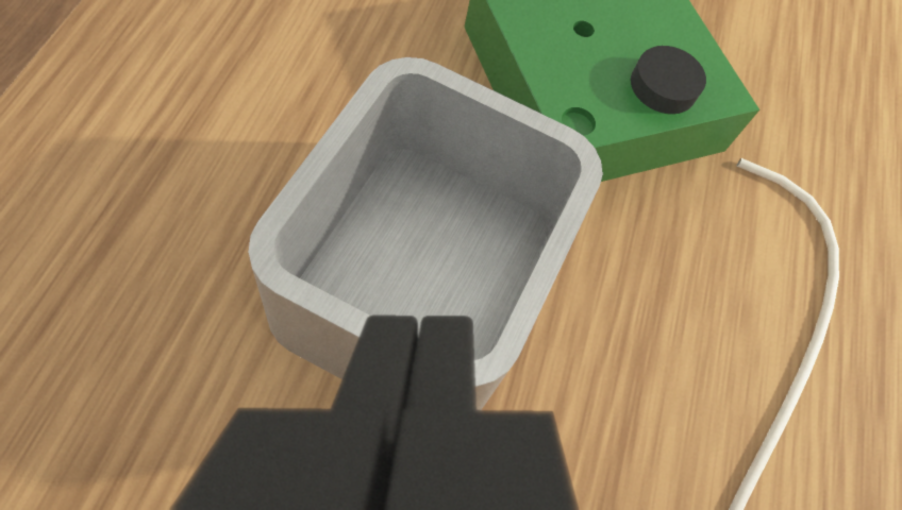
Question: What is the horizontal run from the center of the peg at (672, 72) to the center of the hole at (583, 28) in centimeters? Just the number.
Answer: 5

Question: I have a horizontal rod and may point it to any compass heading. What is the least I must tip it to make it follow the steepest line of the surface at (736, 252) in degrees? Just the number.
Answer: 0

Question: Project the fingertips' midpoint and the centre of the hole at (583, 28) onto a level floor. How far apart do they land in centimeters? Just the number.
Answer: 24

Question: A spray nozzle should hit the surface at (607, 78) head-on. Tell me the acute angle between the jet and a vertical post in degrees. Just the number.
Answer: 0

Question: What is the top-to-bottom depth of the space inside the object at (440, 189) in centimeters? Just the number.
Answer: 6

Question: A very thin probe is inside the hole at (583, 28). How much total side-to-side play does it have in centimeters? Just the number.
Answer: 1

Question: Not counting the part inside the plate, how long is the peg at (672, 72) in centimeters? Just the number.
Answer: 1

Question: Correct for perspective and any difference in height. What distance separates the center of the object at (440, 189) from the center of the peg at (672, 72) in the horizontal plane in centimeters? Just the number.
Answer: 15

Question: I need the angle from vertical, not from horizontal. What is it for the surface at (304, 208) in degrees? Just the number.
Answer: 0

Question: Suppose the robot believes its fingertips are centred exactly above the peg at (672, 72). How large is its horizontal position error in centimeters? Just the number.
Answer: 23

